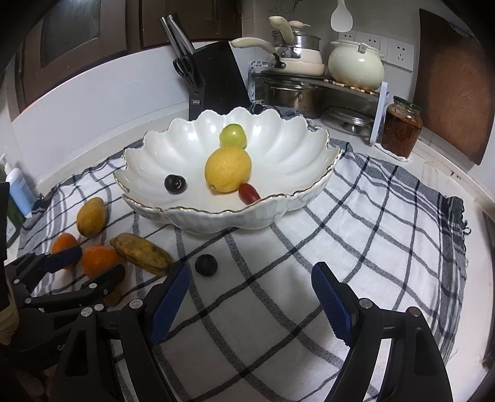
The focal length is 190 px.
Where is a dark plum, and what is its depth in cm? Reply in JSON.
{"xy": [206, 264], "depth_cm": 16.5}
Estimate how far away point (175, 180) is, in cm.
23.0
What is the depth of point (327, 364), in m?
0.106
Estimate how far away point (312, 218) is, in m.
0.217
